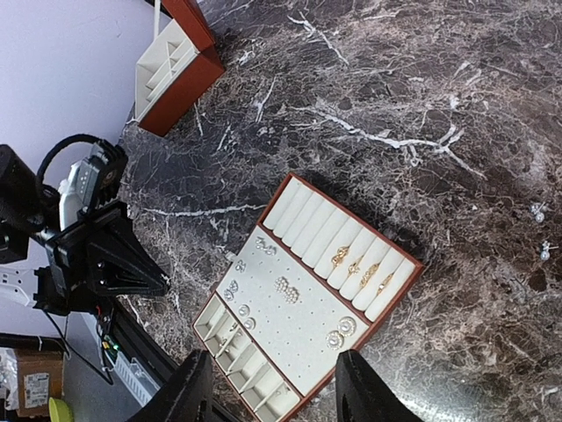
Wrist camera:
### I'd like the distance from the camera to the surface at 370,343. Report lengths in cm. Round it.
23 cm

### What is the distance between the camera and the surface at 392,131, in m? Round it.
0.26 m

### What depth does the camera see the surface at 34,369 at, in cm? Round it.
57 cm

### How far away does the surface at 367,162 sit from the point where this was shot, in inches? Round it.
11 in

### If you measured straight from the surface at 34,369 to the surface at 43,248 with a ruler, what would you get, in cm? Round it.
35 cm

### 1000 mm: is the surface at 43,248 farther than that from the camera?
no

